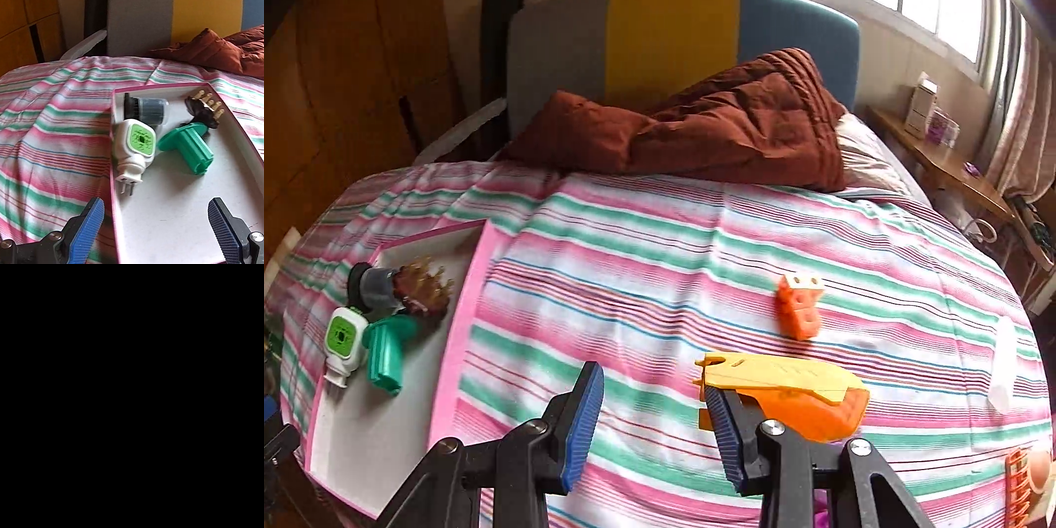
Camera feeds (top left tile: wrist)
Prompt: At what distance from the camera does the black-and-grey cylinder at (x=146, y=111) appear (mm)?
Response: It's about 254 millimetres away.

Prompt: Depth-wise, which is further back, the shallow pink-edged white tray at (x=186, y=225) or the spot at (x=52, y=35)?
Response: That would be the spot at (x=52, y=35).

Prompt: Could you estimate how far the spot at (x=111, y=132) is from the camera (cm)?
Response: Maybe 24.4 centimetres.

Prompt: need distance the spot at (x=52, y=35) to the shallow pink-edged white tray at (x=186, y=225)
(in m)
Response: Somewhere around 1.418 metres.

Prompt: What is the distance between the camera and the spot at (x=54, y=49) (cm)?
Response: I'd say 117.2 centimetres.

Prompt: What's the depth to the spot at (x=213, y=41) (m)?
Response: 0.387 metres.

